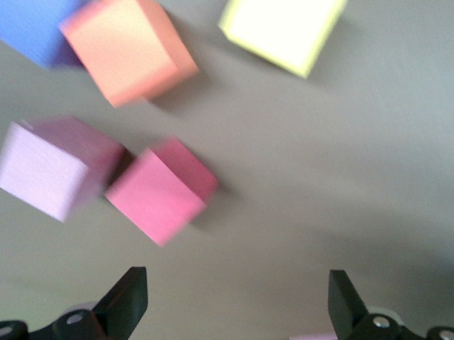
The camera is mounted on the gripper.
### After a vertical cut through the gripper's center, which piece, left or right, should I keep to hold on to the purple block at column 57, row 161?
left

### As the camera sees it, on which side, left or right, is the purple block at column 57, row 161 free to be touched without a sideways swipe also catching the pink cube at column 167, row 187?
left

